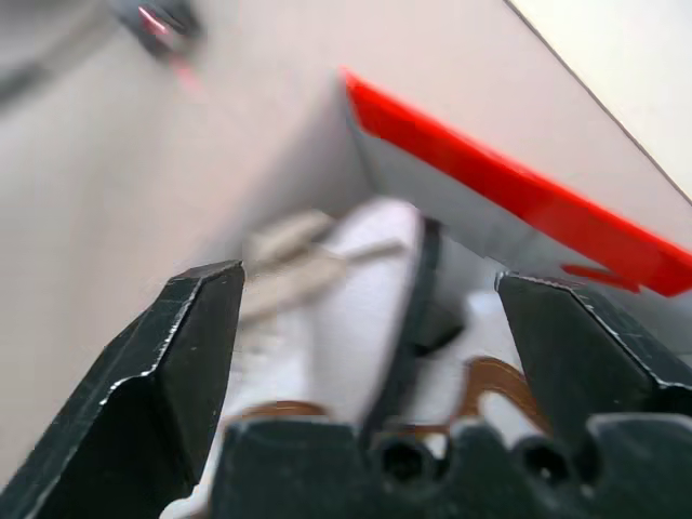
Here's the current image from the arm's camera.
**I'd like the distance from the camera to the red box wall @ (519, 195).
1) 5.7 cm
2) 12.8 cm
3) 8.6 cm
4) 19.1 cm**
2

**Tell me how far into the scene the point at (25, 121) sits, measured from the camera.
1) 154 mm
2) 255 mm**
2

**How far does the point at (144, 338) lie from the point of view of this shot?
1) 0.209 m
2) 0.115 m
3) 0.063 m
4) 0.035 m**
3

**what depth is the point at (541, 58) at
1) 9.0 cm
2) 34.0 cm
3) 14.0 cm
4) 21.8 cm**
4

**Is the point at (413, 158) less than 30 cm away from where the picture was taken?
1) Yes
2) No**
1

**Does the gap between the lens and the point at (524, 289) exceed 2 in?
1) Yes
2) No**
1

